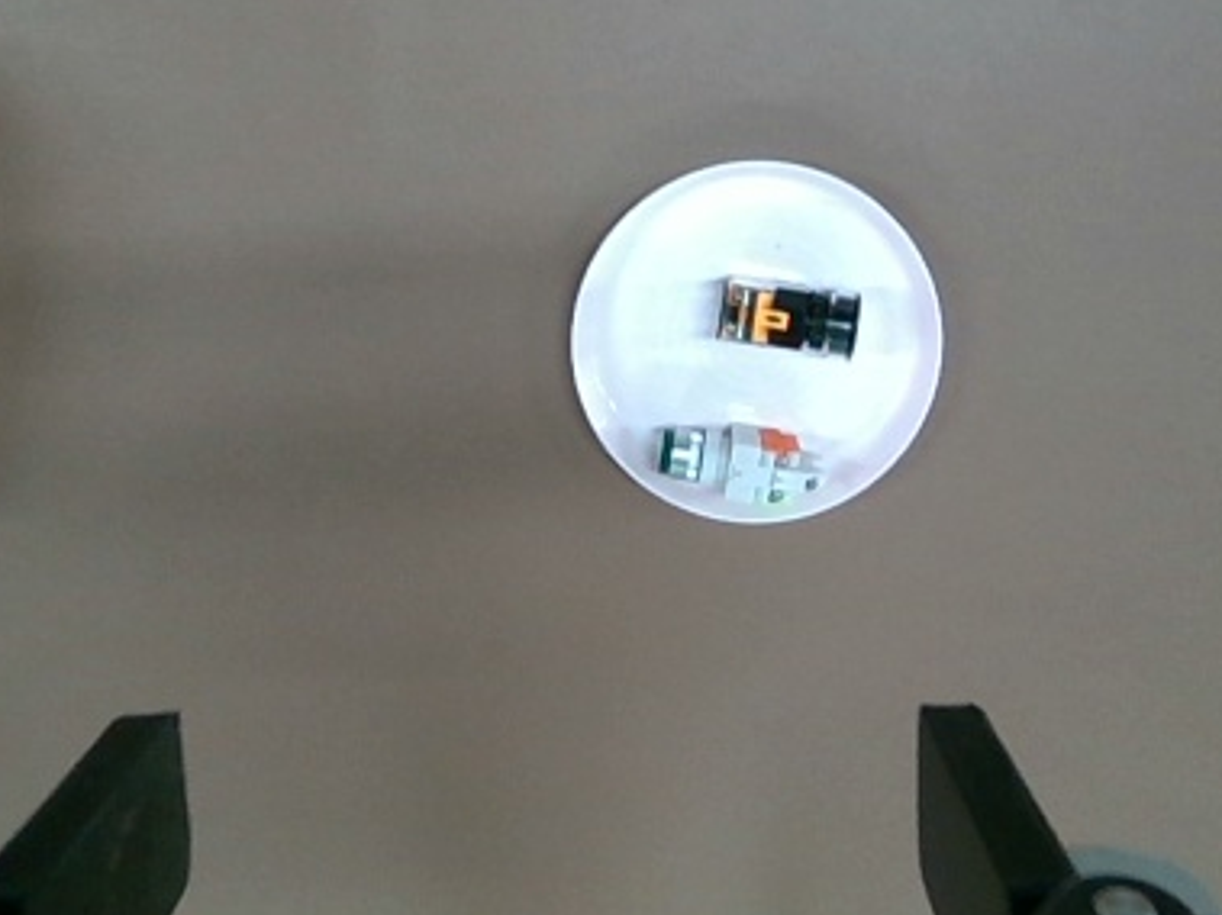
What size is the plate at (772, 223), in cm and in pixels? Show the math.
Real span ≈ 18.5 cm
Edge pixels: (572, 341), (939, 341)
Span in pixels = 939 - 572 = 367 px
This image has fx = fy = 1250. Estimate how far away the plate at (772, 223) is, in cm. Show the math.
Depth = focal length × real span / span in pixels = 1250 × 18.5 / 367 = 63.0 cm
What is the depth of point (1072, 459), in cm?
64.5
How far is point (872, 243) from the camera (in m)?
0.626
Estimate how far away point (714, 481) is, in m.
0.626
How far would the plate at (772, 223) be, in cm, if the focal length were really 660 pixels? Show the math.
Depth = focal length × real span / span in pixels = 660 × 18.5 / 367 = 33.3 cm
